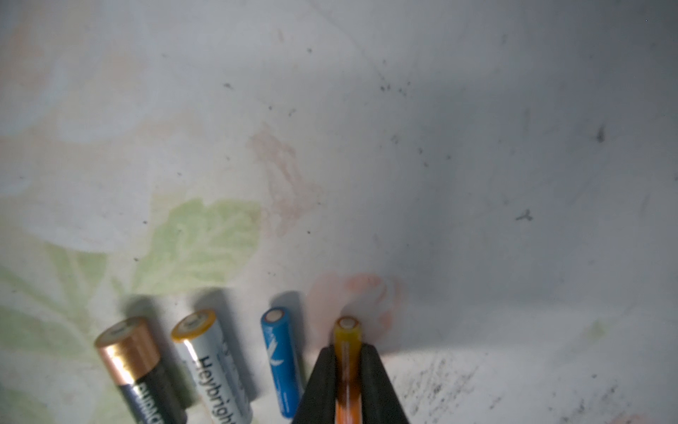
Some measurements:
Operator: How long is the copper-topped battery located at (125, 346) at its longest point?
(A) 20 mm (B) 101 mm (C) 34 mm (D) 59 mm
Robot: (A)
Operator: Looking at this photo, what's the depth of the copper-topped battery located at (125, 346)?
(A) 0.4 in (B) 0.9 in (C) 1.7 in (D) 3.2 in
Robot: (D)
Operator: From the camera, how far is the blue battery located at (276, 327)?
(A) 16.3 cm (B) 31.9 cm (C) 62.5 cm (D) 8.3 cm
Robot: (D)
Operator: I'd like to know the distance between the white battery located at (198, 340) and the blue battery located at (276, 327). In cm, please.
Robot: 2.6 cm
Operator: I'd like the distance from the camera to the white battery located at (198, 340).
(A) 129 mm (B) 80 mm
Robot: (B)
